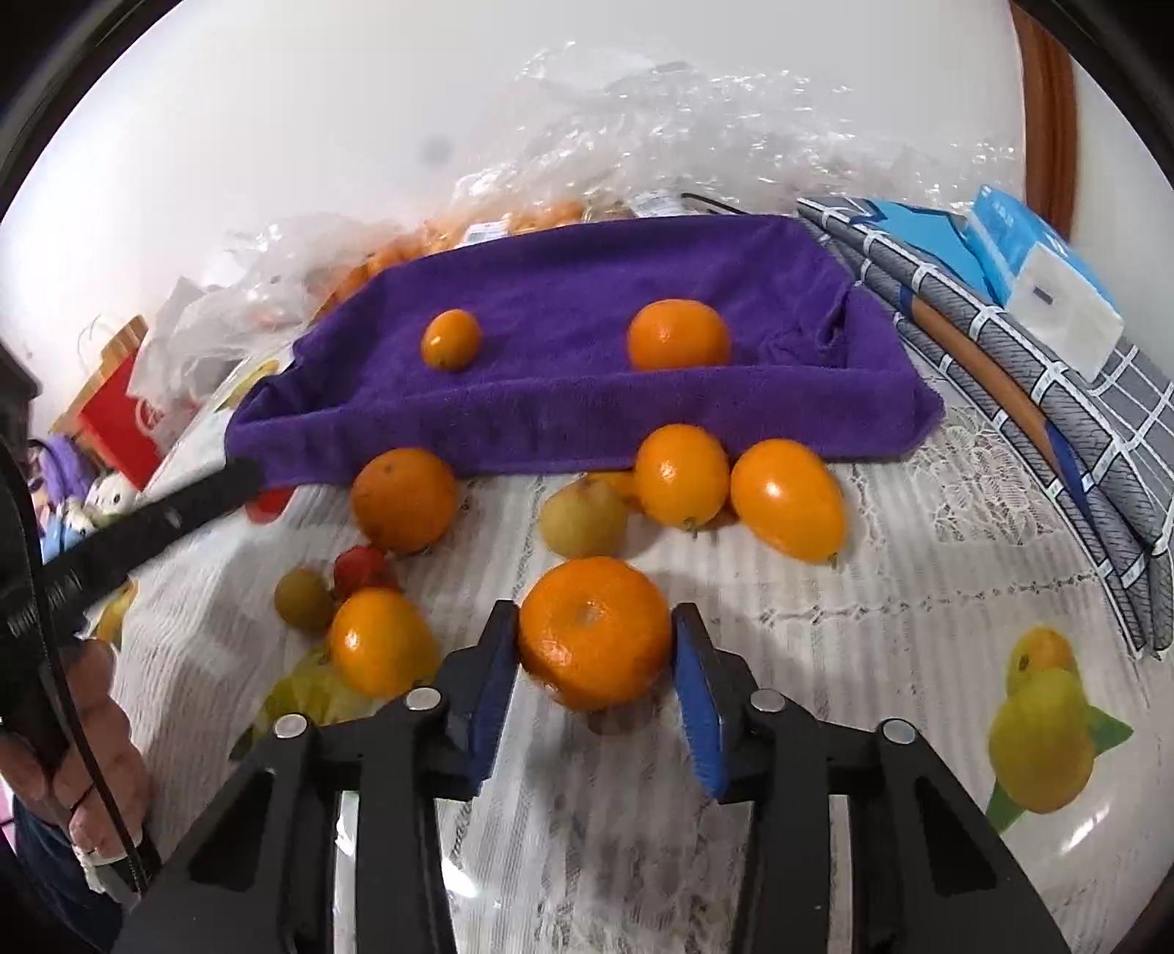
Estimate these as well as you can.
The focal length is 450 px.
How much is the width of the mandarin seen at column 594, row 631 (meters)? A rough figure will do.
0.04 m.

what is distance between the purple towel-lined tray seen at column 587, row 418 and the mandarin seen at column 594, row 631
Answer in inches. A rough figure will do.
3 in.

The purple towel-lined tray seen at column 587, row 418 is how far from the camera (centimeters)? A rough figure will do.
15 cm.

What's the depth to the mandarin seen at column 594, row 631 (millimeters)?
100 mm.

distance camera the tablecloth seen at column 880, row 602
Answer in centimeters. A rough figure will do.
12 cm.

